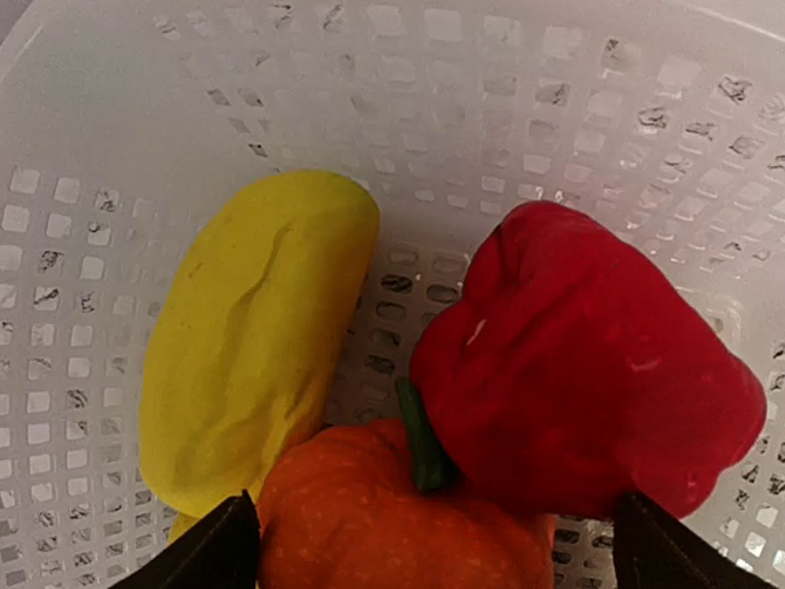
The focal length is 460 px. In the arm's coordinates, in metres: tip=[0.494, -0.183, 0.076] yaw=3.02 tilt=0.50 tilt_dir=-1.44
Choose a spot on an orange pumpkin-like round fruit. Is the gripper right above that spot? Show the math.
Orange pumpkin-like round fruit: pixel (353, 536)
Where the gripper would land: (434, 524)
Error right in the image ≈ -0.015 m
Error up in the image ≈ 0.001 m
Image right, in the arm's axes = (cos(yaw), sin(yaw)) = (cos(3.02), sin(3.02)) = (-0.993, 0.121)
Image up, in the arm's axes = (-sin(yaw), cos(yaw)) = (-0.121, -0.993)
Move = error right × image right + error up × image up = -0.015 × (-0.993, 0.121) + 0.001 × (-0.121, -0.993) = (0.015, -0.003) m
Goal = tip + move = (0.494, -0.183) + (0.015, -0.003) = (0.509, -0.186) m
Length of the move = √(0.015² + (-0.003)²) = 0.015 m
Lined up (within 0.02 m)? 0.015 < 0.02, so yes
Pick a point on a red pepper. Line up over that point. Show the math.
Red pepper: pixel (578, 387)
Where the gripper would land: (434, 524)
Error right in the image ≈ 0.029 m
Error up in the image ≈ 0.032 m
Image right, in the arm's axes = (cos(yaw), sin(yaw)) = (cos(3.02), sin(3.02)) = (-0.993, 0.121)
Image up, in the arm's axes = (-sin(yaw), cos(yaw)) = (-0.121, -0.993)
Move = error right × image right + error up × image up = 0.029 × (-0.993, 0.121) + 0.032 × (-0.121, -0.993) = (-0.033, -0.028) m
Goal = tip + move = (0.494, -0.183) + (-0.033, -0.028) = (0.461, -0.211) m
Length of the move = √((-0.033)² + (-0.028)²) = 0.043 m
Lined up before the move (within 0.02 m)? 0.043 ≥ 0.02, so no
